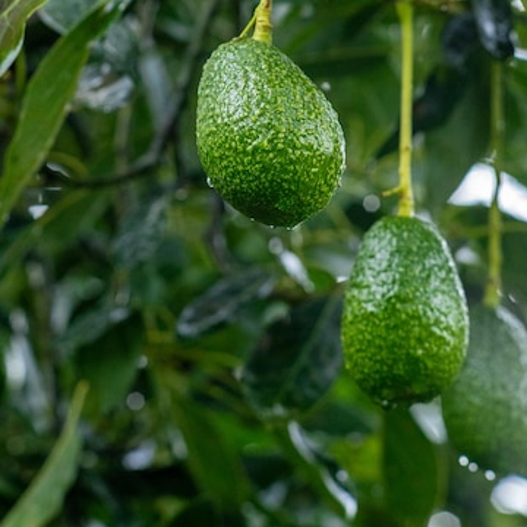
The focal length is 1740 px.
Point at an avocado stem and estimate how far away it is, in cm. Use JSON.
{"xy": [495, 204], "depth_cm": 112.4}
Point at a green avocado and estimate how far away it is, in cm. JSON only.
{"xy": [267, 133], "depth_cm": 82.6}
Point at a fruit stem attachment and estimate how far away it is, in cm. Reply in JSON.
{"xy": [404, 43], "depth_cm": 104.0}
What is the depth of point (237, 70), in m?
0.844
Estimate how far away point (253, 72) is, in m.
0.839
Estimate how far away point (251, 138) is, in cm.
82.5
